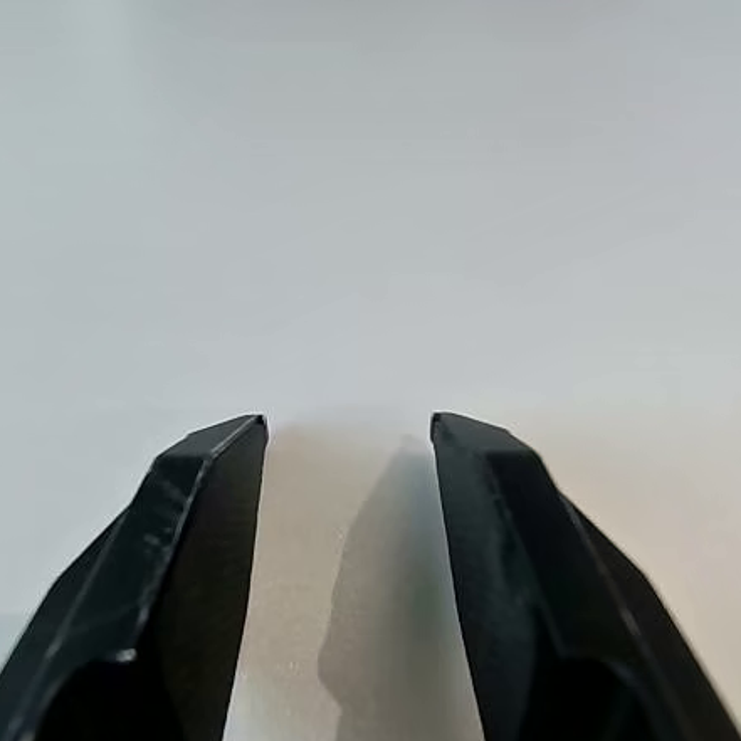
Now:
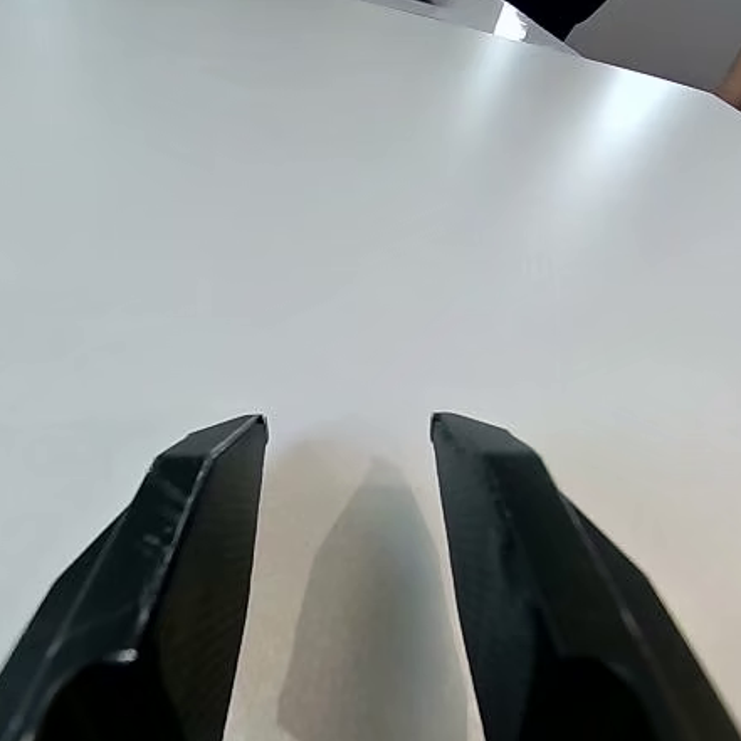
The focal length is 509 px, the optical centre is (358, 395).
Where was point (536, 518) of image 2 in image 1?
on the gripper
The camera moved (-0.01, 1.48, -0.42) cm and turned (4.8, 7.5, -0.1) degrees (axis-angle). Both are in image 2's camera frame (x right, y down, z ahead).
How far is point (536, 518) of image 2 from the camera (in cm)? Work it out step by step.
Match in image 1: it moves with the camera, so can't triangulate
Estimated depth ≈ 6.5 cm
